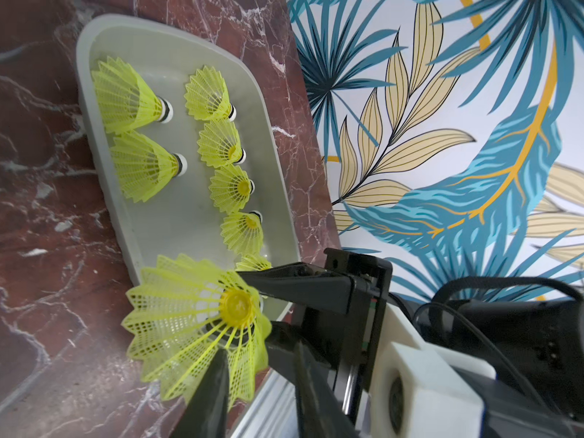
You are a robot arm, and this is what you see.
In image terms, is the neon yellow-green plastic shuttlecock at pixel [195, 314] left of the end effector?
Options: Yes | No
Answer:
Yes
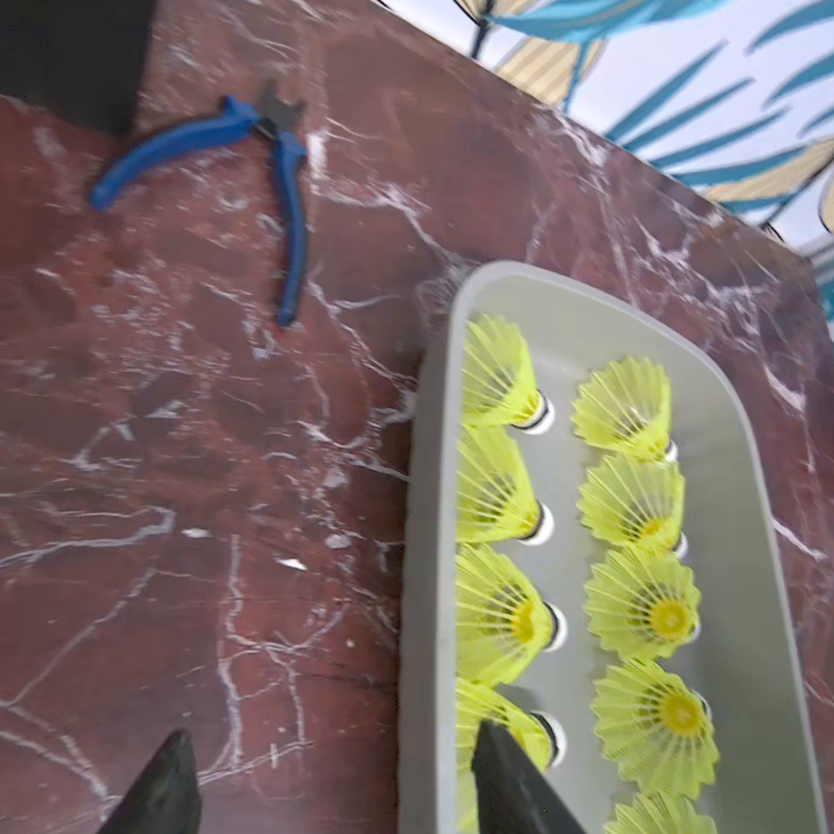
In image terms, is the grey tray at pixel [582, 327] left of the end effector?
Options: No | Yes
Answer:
No
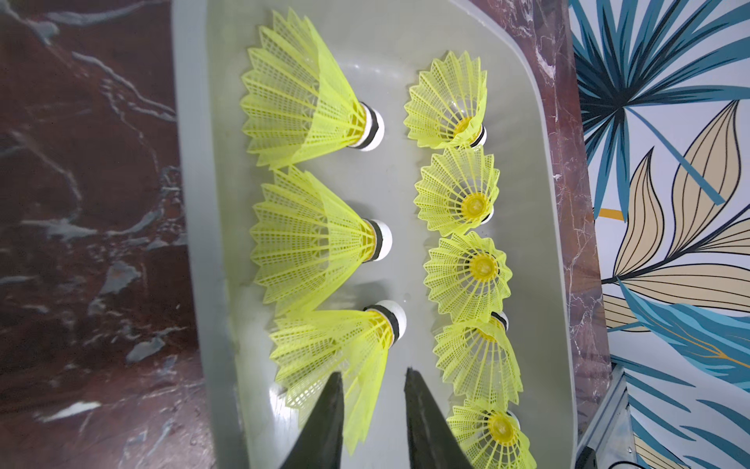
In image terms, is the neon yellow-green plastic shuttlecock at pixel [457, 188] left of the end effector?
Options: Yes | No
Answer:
No
